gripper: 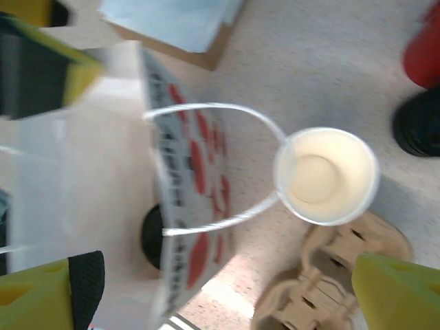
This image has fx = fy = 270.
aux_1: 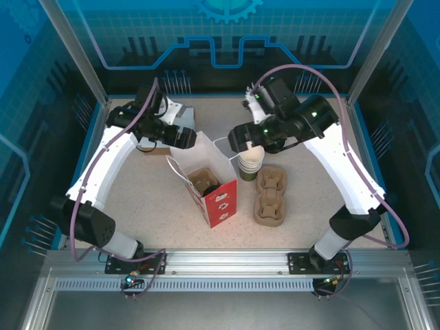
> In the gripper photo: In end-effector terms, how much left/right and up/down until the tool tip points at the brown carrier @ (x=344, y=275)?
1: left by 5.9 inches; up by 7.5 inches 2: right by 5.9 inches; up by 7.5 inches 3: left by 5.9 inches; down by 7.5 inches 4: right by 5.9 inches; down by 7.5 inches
4
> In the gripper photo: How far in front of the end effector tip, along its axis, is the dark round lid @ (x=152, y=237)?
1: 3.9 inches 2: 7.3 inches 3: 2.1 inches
2
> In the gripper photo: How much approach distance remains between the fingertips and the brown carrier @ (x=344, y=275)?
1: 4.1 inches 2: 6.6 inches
2
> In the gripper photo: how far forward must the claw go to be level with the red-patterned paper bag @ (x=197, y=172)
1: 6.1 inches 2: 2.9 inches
1
